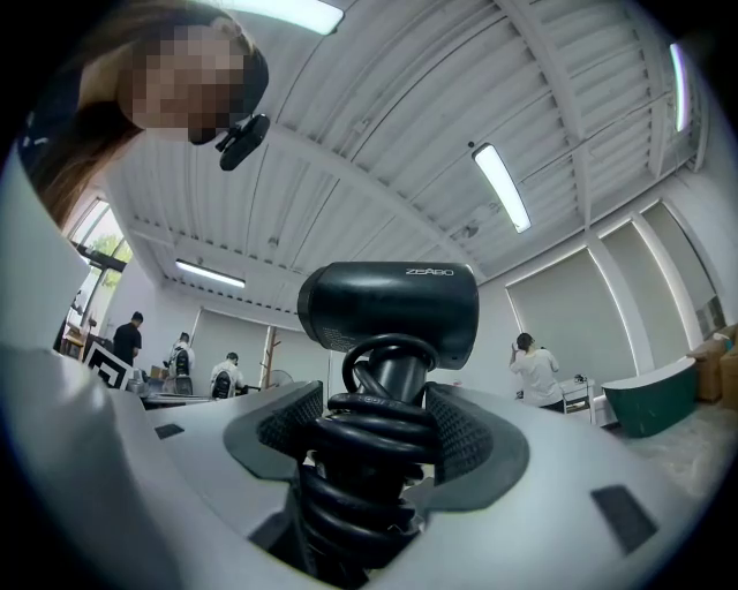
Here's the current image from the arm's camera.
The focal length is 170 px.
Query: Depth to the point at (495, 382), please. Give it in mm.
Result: 2582 millimeters
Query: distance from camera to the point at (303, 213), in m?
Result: 2.092 meters
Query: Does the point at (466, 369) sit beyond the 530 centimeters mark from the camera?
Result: no
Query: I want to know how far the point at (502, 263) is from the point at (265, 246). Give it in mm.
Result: 4297 millimeters
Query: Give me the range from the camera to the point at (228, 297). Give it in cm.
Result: 407.8 centimeters
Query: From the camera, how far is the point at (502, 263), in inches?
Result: 114.1 inches
